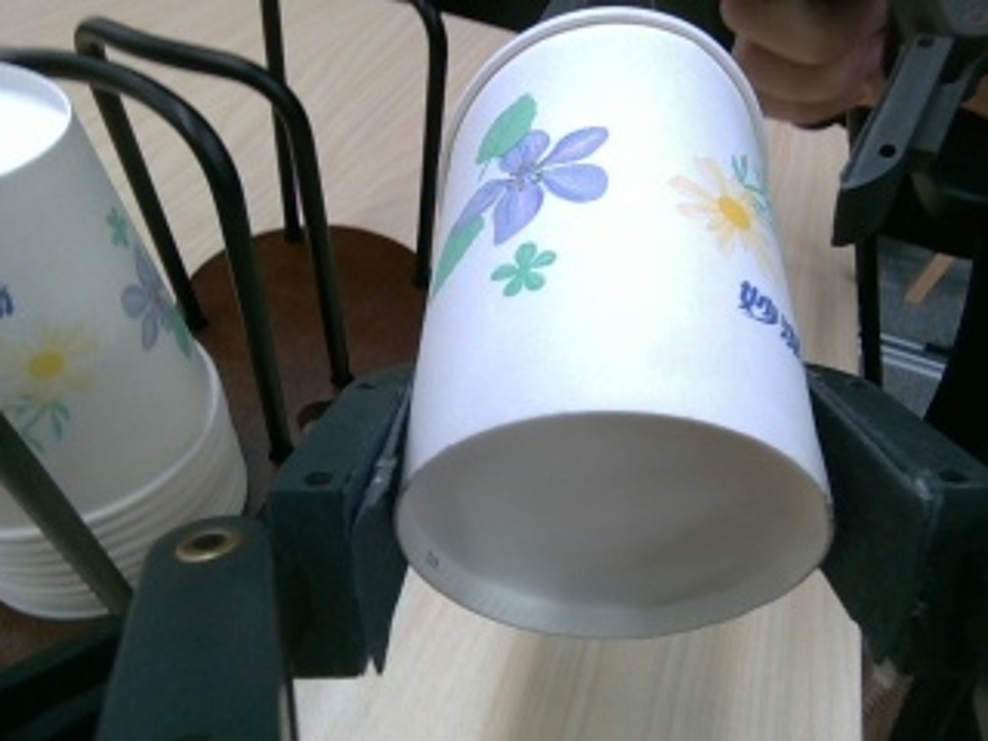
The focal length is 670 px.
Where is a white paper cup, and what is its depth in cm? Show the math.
Location: (615, 510)
Edges: (421, 358), (785, 293)
Size in the image = √((785 - 421)² + (358 - 293)²) = 370 px
Physical size ≈ 4.4 cm
Distance = focal length × physical size / size in the image = 670 × 4.4 / 370 = 8.0 cm
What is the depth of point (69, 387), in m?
0.134
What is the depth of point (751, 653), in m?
0.212
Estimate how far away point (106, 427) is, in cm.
14.5
